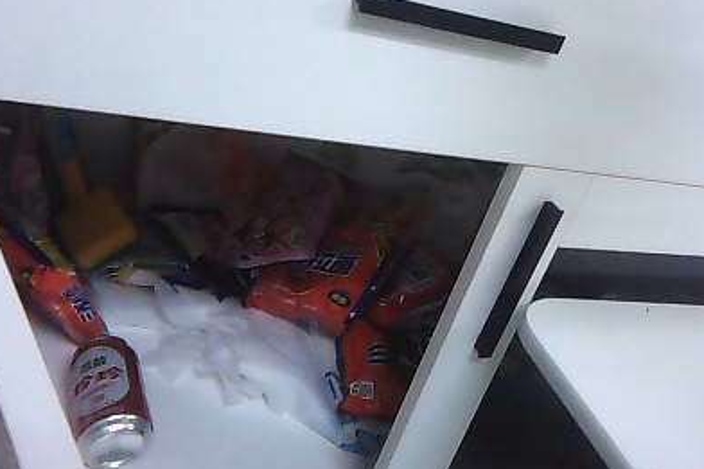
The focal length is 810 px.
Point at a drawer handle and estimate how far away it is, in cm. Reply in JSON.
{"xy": [370, 2], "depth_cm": 46.2}
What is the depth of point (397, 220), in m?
1.031
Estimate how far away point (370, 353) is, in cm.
90.1
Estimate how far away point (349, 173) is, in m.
1.102
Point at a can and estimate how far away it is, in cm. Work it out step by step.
Position in the image: (112, 424)
Opposite edges: (93, 340), (120, 465)
Size in the image = sqrt((120 - 93)**2 + (465 - 340)**2) = 128 px
Real size ~ 12.1 cm
Depth = focal length * real size / size in the image = 810 * 12.1 / 128 = 76.6 cm
